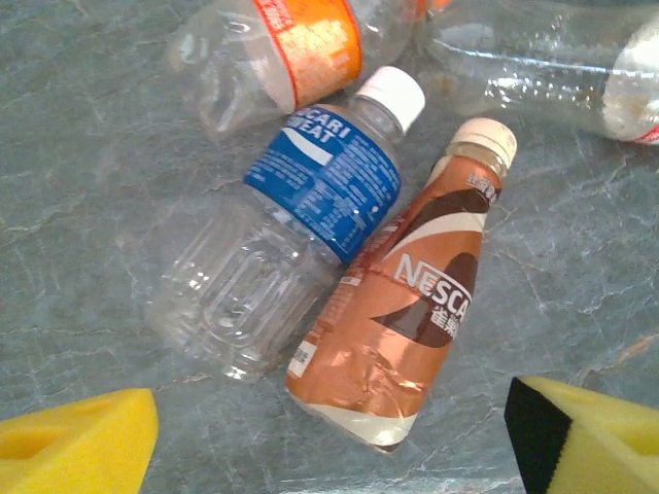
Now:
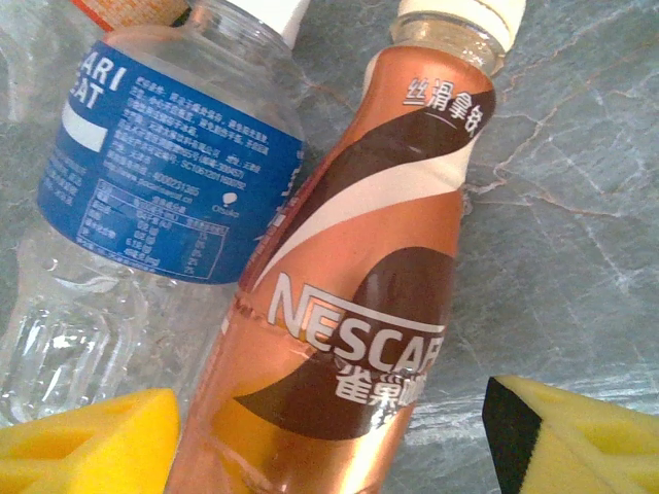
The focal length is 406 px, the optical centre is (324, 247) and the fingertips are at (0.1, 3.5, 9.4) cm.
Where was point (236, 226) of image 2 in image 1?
[368, 226]
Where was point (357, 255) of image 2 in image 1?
[445, 251]
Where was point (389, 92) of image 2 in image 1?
[457, 176]
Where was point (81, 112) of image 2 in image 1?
[315, 142]
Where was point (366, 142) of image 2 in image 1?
[446, 197]
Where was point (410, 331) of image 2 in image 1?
[465, 295]
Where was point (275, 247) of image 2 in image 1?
[396, 240]
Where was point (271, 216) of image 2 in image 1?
[377, 227]
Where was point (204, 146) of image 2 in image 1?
[377, 178]
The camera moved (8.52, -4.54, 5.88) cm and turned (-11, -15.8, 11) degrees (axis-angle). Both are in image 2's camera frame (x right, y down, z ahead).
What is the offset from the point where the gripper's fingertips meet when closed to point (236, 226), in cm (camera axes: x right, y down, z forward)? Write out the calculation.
In image 1: (368, 226)
Lens distortion: small
Corrected for the turn = (368, 226) rotated by (11, 15.8, -11) degrees = (477, 121)
Parallax in x = 477 - 236 = 241 px
Pixels from centre = 477 - 324 = 153 px
Depth = (focal length * move right - pixels from centre * move ahead) / parallax = (406 * 8.52 - 153 * 5.88) / 241 = (3459.12 - 899.64) / 241 = 2559.48 / 241 = 10.6 cm
Right of the camera = (x - centre x) * depth / focal length = (236 - 324) * 10.6 / 406 = -2.3 cm
Down from the camera = (y - centre y) * depth / focal length = (226 - 247) * 10.6 / 406 = -0.5 cm
From the fingertips = (right, down, depth) - fingertips = (-2.3, -0.5, 10.6) - (0.1, 3.5, 9.4) = (-2.4, -4.0, 1.2) cm
Between the fingers? no
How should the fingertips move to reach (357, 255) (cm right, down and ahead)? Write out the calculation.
In image 1: (445, 251)
Lens distortion: small
Corrected for the turn = (445, 251) rotated by (11, 15.8, -11) degrees = (576, 128)
Parallax in x = 576 - 357 = 219 px
Pixels from centre = 576 - 324 = 252 px
Depth = (focal length * move right - pixels from centre * move ahead) / parallax = (406 * 8.52 - 252 * 5.88) / 219 = (3459.12 - 1481.76) / 219 = 1977.36 / 219 = 9.0 cm
Right of the camera = (x - centre x) * depth / focal length = (357 - 324) * 9.0 / 406 = 0.7 cm
Down from the camera = (y - centre y) * depth / focal length = (255 - 247) * 9.0 / 406 = 0.2 cm
From the fingertips = (right, down, depth) - fingertips = (0.7, 0.2, 9.0) - (0.1, 3.5, 9.4) = (0.6, -3.3, -0.4) cm
Between the fingers? no
